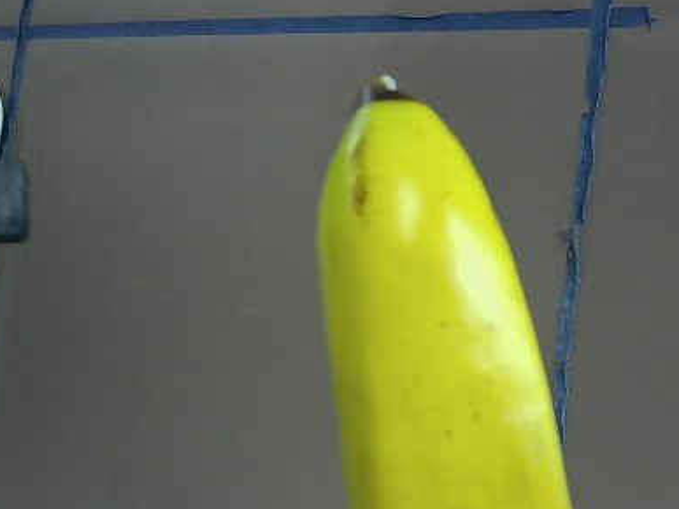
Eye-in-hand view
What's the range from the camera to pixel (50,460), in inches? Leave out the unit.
21.0
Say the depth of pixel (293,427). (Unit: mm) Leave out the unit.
454
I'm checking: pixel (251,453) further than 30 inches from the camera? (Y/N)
N.
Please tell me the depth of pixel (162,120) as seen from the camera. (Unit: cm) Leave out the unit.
51.6
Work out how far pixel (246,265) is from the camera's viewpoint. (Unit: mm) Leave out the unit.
478
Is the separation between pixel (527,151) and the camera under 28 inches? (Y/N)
Y.
